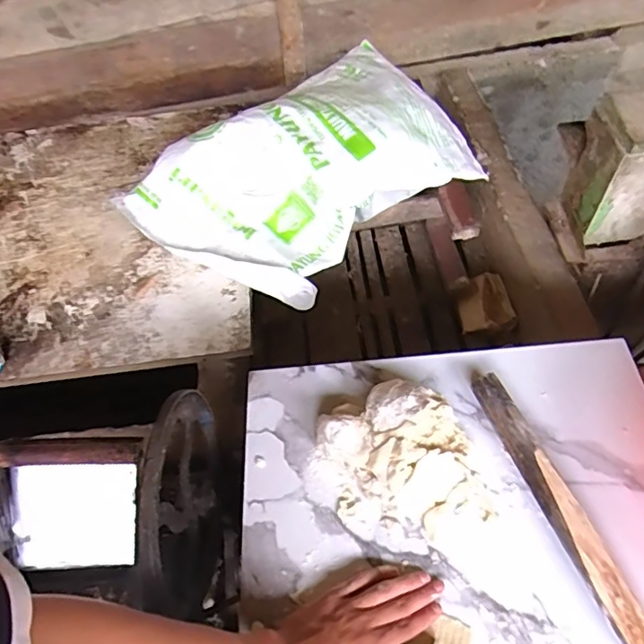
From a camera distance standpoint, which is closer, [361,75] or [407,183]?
[407,183]

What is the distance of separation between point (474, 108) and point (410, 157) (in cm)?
45.5

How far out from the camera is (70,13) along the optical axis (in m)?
1.136

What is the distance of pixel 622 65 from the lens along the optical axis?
59.91 inches

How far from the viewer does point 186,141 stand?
101.9 centimetres

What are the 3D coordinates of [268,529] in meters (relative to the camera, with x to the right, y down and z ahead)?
(-0.060, 0.233, 0.591)

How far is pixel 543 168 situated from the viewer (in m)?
1.728

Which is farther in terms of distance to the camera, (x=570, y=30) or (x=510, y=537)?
(x=570, y=30)

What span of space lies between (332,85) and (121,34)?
1.722 ft

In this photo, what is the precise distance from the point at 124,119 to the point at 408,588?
50.11 inches

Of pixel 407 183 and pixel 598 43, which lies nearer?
pixel 407 183

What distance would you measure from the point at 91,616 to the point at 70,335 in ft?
2.386

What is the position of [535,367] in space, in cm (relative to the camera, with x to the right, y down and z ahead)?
(26.8, 5.7, 66.0)

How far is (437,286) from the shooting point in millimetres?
1164

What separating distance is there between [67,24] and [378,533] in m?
1.229

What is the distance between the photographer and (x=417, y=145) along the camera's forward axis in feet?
3.273

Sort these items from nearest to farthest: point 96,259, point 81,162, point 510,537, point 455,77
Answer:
point 510,537, point 96,259, point 81,162, point 455,77

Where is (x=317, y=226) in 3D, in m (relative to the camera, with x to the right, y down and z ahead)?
(-0.009, -0.183, 1.013)

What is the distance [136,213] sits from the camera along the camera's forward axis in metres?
1.014

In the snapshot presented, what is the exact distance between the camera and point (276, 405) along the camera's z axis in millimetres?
671

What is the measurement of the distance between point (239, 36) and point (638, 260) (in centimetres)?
104.1

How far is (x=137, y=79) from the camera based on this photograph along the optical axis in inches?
50.12

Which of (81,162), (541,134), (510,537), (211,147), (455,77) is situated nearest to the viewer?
(510,537)
